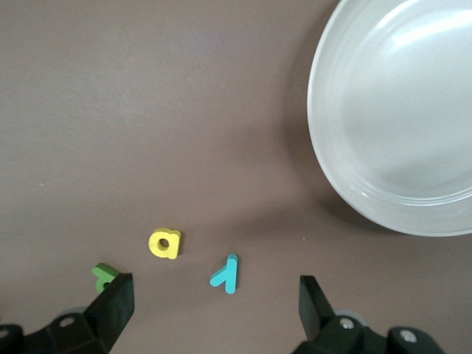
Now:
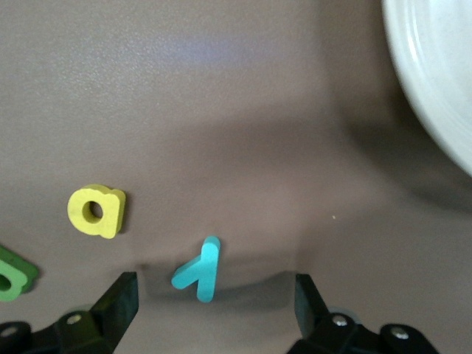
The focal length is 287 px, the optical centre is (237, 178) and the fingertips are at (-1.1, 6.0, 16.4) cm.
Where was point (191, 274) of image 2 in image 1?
[221, 277]
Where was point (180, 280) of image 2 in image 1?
[215, 281]
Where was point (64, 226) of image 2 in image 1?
[146, 253]
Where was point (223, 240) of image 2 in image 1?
[239, 256]
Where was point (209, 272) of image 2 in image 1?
[232, 275]
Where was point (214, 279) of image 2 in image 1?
[235, 279]
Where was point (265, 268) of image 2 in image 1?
[266, 270]
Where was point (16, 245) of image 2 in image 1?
[116, 265]
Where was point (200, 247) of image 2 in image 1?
[226, 261]
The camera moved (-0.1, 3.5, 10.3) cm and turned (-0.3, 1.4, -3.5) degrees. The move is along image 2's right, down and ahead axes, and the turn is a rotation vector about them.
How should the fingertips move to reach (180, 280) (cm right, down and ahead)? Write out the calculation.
In image 1: (215, 281)
Lens distortion: small
Without the rotation = (215, 281) rotated by (0.3, -1.4, 3.5) degrees = (202, 278)
Disparity in x = 202 - 180 = 22 px
Pixels from centre = 202 - 237 = -35 px
Depth = (focal length * move right - pixels from centre * move ahead) / disparity = (287 * (-0.1) - (-35) * 10.3) / 22 = (-28.7 - (-360.5)) / 22 = 331.8 / 22 = 15.1 cm
Right of the camera = (x - centre x) * depth / focal length = (180 - 237) * 15.1 / 287 = -3.0 cm
Down from the camera = (y - centre y) * depth / focal length = (280 - 178) * 15.1 / 287 = 5.4 cm
Offset = (right, down, depth) - fingertips = (-3.0, 5.4, 15.1) - (-1.1, 6.0, 16.4) = (-1.9, -0.6, -1.3) cm
Between the fingers? yes
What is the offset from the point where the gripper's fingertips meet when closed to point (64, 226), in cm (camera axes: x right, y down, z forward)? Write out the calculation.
In image 1: (146, 253)
Lens distortion: small
Without the rotation = (146, 253) rotated by (0.3, -1.4, 3.5) degrees = (134, 246)
Disparity in x = 134 - 64 = 70 px
Pixels from centre = 134 - 237 = -103 px
Depth = (focal length * move right - pixels from centre * move ahead) / disparity = (287 * (-0.1) - (-103) * 10.3) / 70 = (-28.7 - (-1060.9)) / 70 = 1032.2 / 70 = 14.7 cm
Right of the camera = (x - centre x) * depth / focal length = (64 - 237) * 14.7 / 287 = -8.9 cm
Down from the camera = (y - centre y) * depth / focal length = (226 - 178) * 14.7 / 287 = 2.5 cm
Offset = (right, down, depth) - fingertips = (-8.9, 2.5, 14.7) - (-1.1, 6.0, 16.4) = (-7.8, -3.5, -1.7) cm
Between the fingers? no
